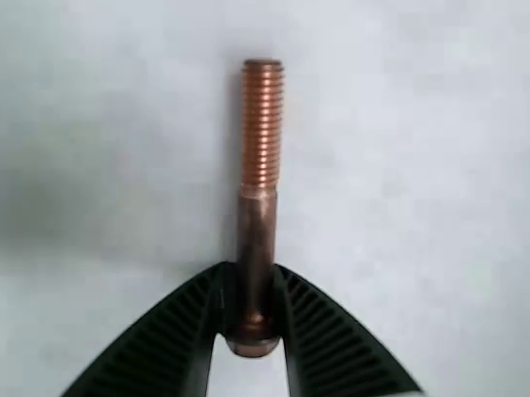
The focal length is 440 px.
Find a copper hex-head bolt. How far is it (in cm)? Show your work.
Pixel: (251, 337)
Edge pixels: (252, 356), (257, 60)
Size in pixels = sqrt((257 - 252)**2 + (356 - 60)**2) = 296 px
Actual size ~ 8.2 cm
Depth = focal length * actual size / size in pixels = 440 * 8.2 / 296 = 12.2 cm
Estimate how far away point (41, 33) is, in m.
0.104
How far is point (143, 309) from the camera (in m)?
0.145
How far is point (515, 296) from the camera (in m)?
0.143
